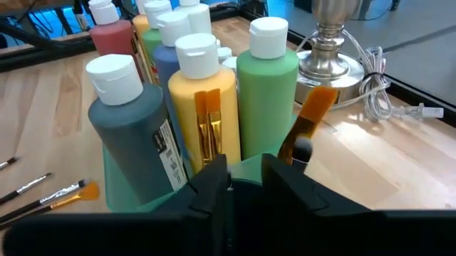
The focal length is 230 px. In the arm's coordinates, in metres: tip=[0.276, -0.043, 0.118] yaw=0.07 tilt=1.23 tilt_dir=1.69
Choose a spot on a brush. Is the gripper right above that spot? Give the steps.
Brush: pixel (13, 195)
Going straight down, the gripper lands at: (252, 196)
Gap right in the picture ≈ -0.280 m
Gap up in the picture ≈ 0.080 m
Picture right, in the arm's axes = (cos(yaw), sin(yaw)) = (cos(0.07), sin(0.07)) = (0.998, 0.070)
Picture up, in the arm's axes = (-sin(yaw), cos(yaw)) = (-0.070, 0.998)
Move = gap right · picture right + gap up · picture up = -0.280 · (0.998, 0.070) + 0.080 · (-0.070, 0.998) = (-0.285, 0.060) m
New position = tip + move = (0.276, -0.043) + (-0.285, 0.060) = (-0.009, 0.017) m
Length of the move = √((-0.285)² + 0.060²) = 0.291 m
Lined up (within 0.02 m)? 0.291 ≥ 0.02, so no
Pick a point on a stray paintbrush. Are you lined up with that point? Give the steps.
Stray paintbrush: pixel (13, 159)
Going straight down, the gripper lands at: (252, 196)
Gap right in the picture ≈ -0.322 m
Gap up in the picture ≈ 0.137 m
Picture right, in the arm's axes = (cos(yaw), sin(yaw)) = (cos(0.07), sin(0.07)) = (0.998, 0.070)
Picture up, in the arm's axes = (-sin(yaw), cos(yaw)) = (-0.070, 0.998)
Move = gap right · picture right + gap up · picture up = -0.322 · (0.998, 0.070) + 0.137 · (-0.070, 0.998) = (-0.331, 0.114) m
New position = tip + move = (0.276, -0.043) + (-0.331, 0.114) = (-0.055, 0.071) m
Length of the move = √((-0.331)² + 0.114²) = 0.350 m
Lined up (within 0.02 m)? 0.350 ≥ 0.02, so no
